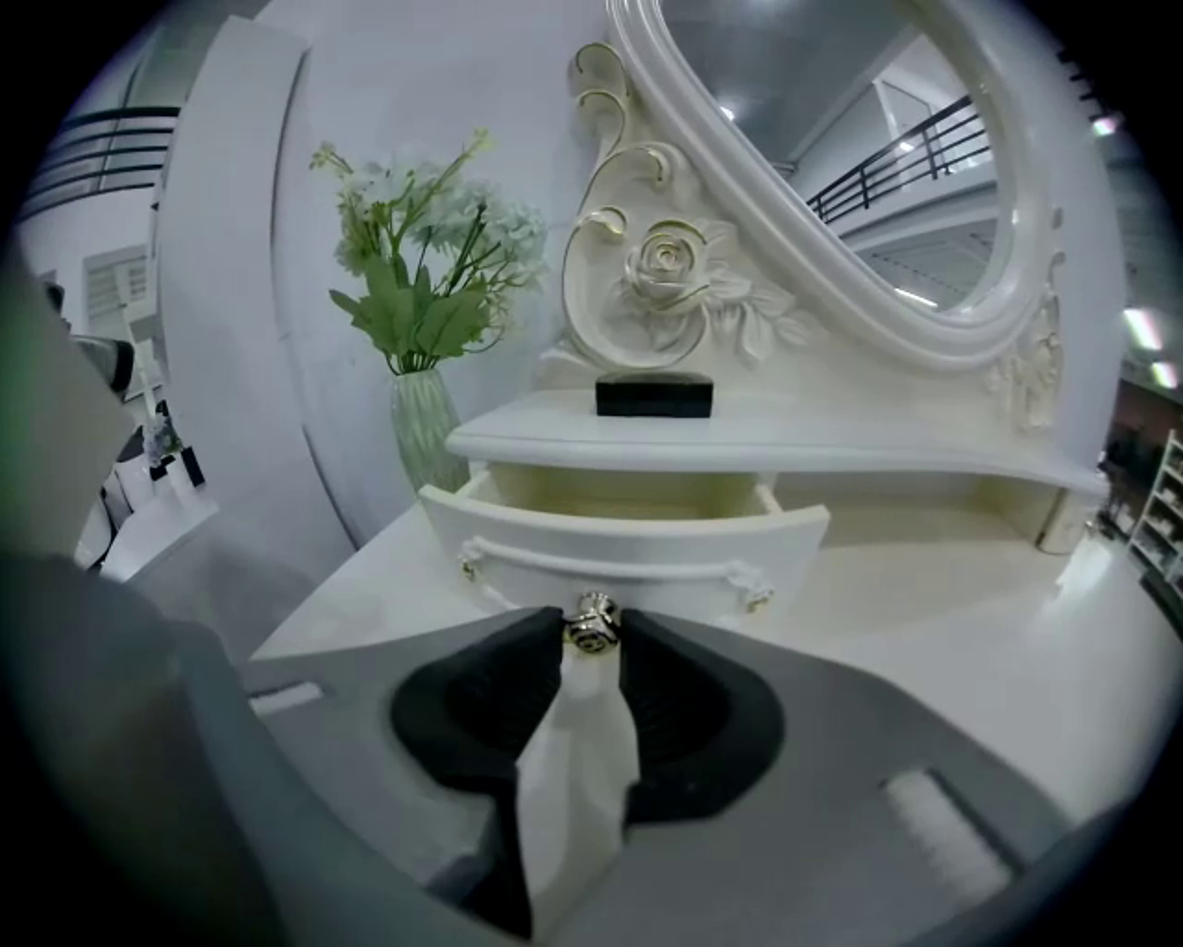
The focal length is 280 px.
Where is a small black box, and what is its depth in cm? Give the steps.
Location: (655, 394)
Endpoints: (595, 394), (712, 397)
Apparent size = √((712 - 595)² + (397 - 394)²) = 117 px
True size ≈ 6.4 cm
Distance from the camera = focal length × true size / apparent size = 280 × 6.4 / 117 = 15.3 cm
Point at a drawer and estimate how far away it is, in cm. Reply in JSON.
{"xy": [631, 544], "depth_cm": 10.1}
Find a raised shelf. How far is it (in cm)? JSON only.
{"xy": [777, 441], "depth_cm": 11.6}
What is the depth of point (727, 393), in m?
0.209
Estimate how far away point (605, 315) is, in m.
0.216
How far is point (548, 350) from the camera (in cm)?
24.3
